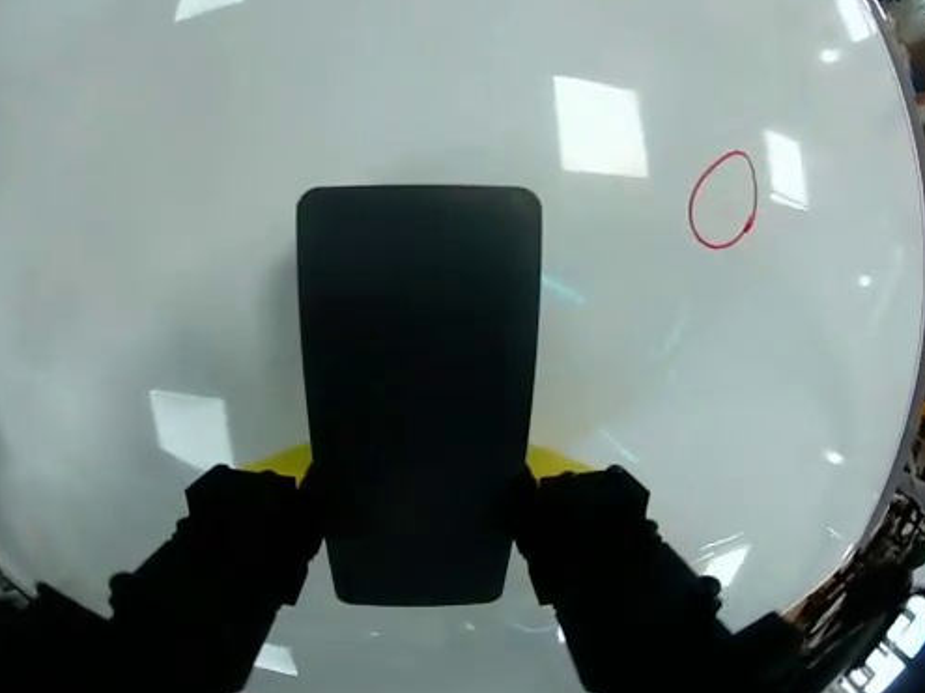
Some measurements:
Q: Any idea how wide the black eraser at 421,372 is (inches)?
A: 1.9 in.
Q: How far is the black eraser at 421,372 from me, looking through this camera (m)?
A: 0.080 m.
